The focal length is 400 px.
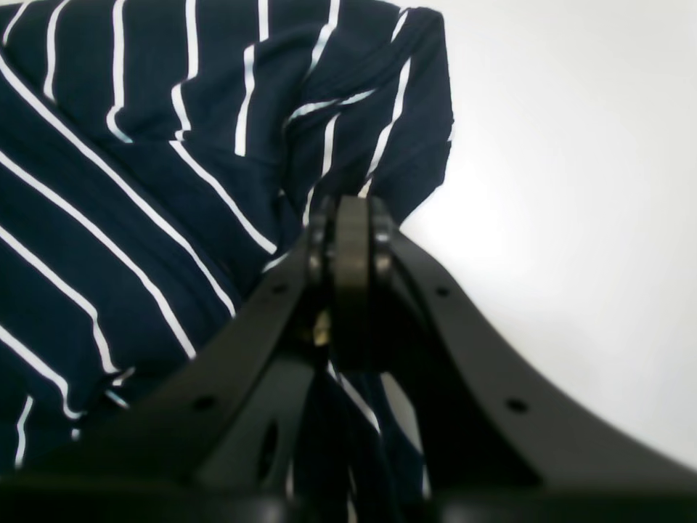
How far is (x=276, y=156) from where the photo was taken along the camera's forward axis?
0.148 metres

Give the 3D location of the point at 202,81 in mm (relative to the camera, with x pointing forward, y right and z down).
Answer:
(151, -54, -67)

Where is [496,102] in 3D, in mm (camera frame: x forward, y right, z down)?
(162, 61, -66)

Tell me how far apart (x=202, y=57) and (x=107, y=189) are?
62mm

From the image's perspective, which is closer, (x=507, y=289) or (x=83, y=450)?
(x=83, y=450)

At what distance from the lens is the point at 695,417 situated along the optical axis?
0.160 metres

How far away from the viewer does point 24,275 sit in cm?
15.9

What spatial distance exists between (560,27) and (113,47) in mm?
176

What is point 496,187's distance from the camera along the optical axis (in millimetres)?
163

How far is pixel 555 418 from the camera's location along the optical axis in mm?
55

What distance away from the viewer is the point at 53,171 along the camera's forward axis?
0.158 meters

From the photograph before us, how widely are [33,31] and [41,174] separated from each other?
0.057 m

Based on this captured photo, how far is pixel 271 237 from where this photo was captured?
14.9 centimetres

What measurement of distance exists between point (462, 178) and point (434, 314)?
104 millimetres

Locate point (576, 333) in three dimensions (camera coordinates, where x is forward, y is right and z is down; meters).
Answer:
(0.163, 0.095, 0.030)

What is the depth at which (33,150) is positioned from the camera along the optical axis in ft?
0.520

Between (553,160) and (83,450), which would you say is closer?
(83,450)

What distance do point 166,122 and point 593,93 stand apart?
169 mm

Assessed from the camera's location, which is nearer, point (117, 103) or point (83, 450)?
point (83, 450)

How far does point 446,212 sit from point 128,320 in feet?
0.435

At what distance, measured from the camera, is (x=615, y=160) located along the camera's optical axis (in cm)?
15.8
